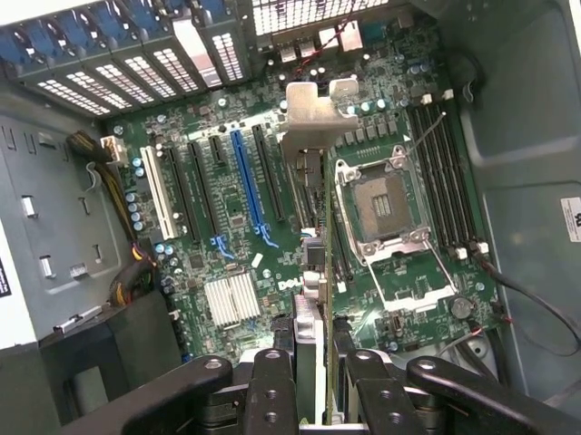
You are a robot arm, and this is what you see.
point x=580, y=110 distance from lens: 8.2 inches.
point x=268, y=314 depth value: 13.3 inches.
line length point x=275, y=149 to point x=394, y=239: 5.5 inches.
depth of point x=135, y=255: 11.9 inches.
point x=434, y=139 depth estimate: 13.1 inches.
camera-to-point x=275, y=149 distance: 13.0 inches.
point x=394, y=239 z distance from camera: 13.1 inches.
